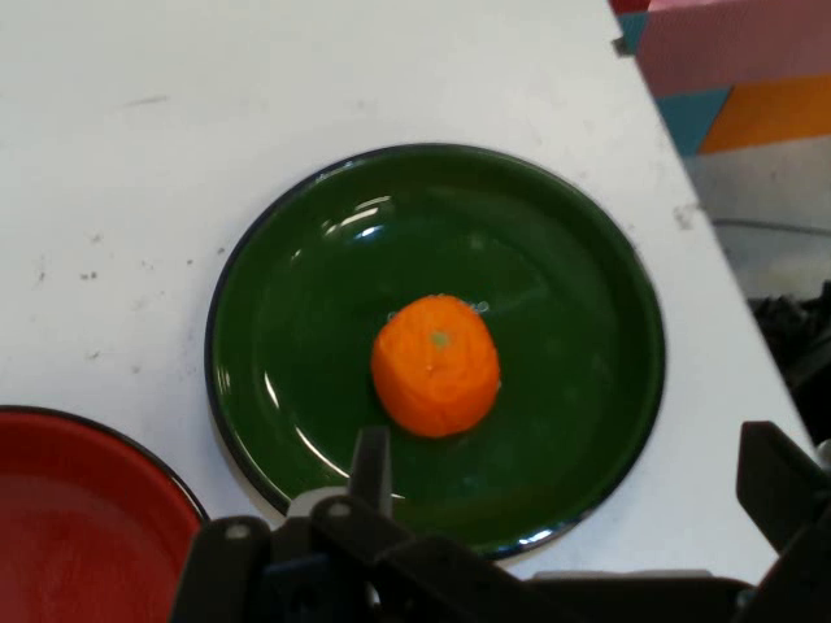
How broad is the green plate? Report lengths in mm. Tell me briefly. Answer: Best guess: 225 millimeters.
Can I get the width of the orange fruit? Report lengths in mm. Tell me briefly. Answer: Approximately 62 millimeters.
